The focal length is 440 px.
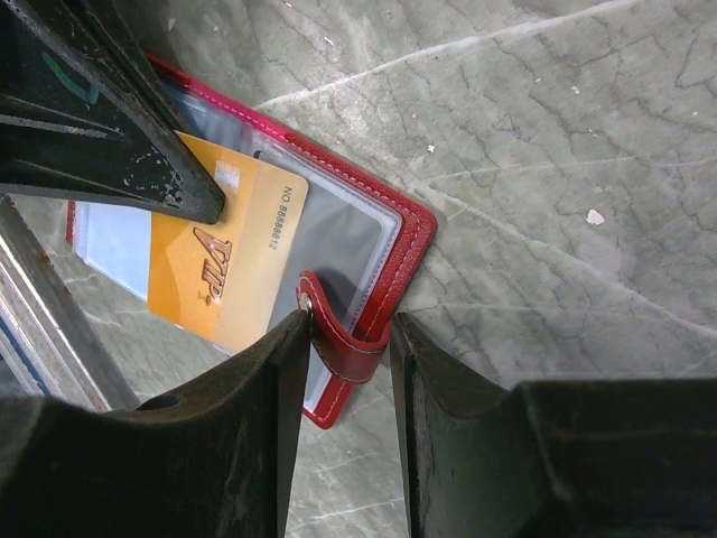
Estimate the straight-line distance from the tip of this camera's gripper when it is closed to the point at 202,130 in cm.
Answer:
8.4

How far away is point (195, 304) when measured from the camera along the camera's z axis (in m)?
0.18

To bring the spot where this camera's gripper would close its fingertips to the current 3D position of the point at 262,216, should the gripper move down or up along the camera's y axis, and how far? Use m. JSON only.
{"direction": "up", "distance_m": 0.034}

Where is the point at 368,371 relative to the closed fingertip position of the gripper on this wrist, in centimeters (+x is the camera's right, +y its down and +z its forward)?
(0.3, 1.9, 0.1)

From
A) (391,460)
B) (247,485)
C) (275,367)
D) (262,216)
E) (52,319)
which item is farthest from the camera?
(52,319)

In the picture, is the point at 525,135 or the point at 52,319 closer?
the point at 525,135

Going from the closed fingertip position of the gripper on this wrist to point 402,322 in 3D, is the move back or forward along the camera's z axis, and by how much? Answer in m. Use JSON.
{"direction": "back", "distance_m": 0.018}

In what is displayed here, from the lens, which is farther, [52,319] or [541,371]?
[52,319]

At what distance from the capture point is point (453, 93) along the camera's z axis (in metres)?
0.12

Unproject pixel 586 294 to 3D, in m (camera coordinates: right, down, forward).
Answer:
(0.061, 0.008, 0.121)

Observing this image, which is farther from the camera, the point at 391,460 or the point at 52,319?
the point at 52,319

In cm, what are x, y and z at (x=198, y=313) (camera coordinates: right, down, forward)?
(-6.8, 1.9, 17.8)

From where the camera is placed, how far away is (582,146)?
110 mm

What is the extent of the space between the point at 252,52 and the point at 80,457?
0.14 metres

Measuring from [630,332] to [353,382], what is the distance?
0.312 ft

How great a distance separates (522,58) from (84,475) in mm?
119

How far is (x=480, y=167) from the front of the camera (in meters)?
0.12

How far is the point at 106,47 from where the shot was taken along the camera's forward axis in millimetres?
126

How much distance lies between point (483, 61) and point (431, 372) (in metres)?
0.08

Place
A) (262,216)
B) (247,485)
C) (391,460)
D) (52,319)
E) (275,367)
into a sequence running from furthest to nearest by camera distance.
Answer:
(52,319) → (391,460) → (262,216) → (275,367) → (247,485)

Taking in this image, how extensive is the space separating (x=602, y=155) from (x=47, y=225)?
26.3 cm

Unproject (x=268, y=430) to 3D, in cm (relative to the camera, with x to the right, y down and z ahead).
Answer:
(-2.1, 3.6, 9.5)

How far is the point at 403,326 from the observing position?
0.13 m

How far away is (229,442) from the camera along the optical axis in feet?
0.22

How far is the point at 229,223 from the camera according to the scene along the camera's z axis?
0.513ft

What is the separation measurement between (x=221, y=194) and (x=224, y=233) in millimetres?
17

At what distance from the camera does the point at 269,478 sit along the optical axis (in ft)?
0.31
